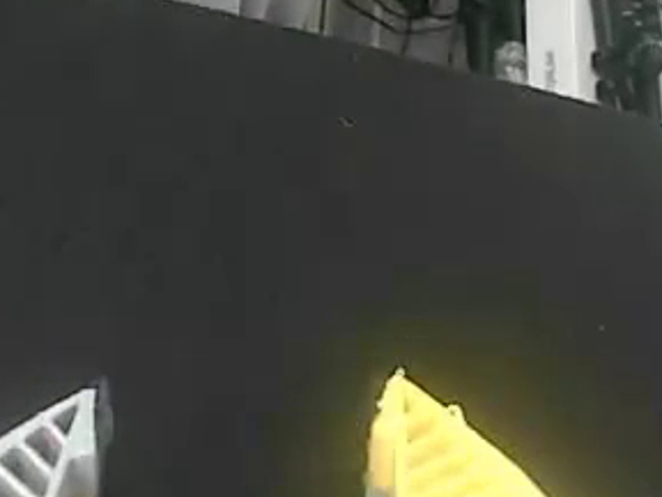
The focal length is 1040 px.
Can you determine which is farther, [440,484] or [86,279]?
[86,279]

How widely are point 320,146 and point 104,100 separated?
3.60 inches

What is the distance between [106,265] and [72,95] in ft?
0.244

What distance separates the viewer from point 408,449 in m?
0.119

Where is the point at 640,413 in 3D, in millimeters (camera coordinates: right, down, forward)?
(122, 66, 433)

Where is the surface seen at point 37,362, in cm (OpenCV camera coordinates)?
(-10.3, 4.0, 36.0)

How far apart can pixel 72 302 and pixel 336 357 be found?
102 mm

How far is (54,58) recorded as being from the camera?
0.412m

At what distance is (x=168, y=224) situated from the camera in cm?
40.0

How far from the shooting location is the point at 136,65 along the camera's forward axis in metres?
0.423

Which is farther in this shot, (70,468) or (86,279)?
(86,279)

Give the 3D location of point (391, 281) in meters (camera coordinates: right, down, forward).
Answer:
(0.024, 0.013, 0.423)

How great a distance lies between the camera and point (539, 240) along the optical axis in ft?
1.485

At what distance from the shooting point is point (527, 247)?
45.0cm

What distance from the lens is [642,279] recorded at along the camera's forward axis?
460 millimetres

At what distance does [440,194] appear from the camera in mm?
447

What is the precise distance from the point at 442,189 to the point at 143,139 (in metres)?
0.128

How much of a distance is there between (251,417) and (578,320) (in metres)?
0.148

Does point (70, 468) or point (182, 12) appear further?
point (182, 12)

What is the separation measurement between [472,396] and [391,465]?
0.297 meters

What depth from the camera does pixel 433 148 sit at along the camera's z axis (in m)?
0.455
